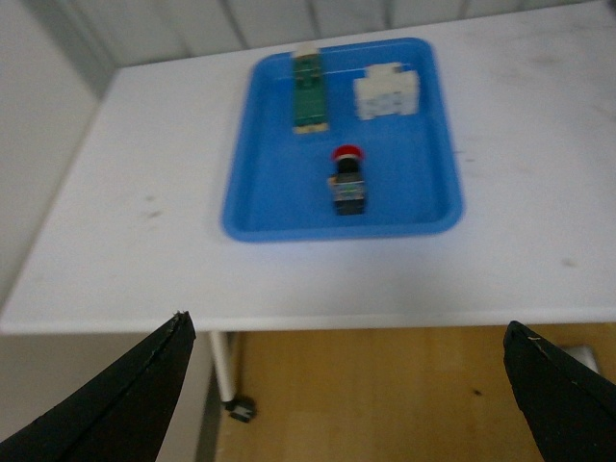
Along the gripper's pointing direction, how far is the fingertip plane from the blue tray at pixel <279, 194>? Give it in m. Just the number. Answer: 0.356
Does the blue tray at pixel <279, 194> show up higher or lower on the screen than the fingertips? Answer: higher
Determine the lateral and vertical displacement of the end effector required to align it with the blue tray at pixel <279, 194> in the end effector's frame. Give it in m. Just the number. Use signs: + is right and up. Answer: (-0.043, -0.122)
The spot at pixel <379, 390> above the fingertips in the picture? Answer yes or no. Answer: no
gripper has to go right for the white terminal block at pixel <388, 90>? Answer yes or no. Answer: yes
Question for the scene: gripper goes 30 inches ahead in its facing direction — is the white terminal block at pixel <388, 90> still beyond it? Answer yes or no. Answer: no
